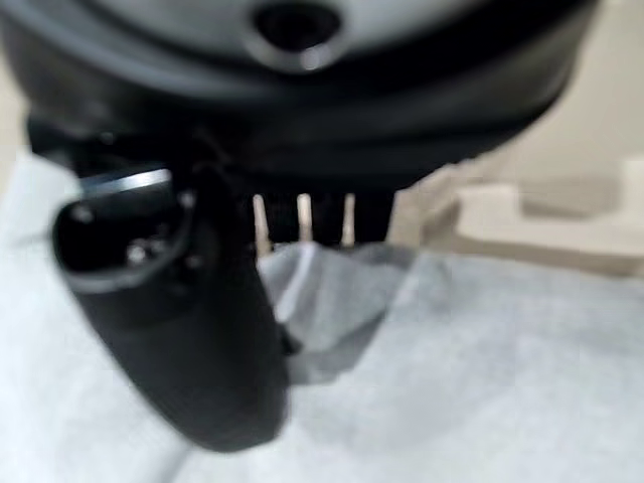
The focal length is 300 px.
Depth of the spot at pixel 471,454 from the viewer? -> ~10.6 cm
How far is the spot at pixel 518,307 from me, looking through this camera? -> ~11.5 cm
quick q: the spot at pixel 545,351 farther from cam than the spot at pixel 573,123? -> nope
